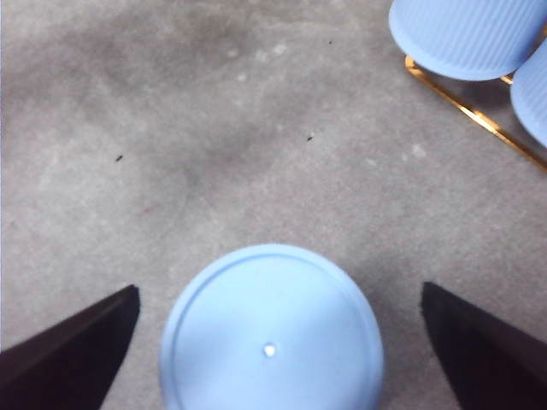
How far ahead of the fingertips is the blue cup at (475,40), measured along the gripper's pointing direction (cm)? 10.5 centimetres.
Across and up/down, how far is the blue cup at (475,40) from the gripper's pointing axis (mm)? Right by 96 millimetres, up by 78 millimetres.
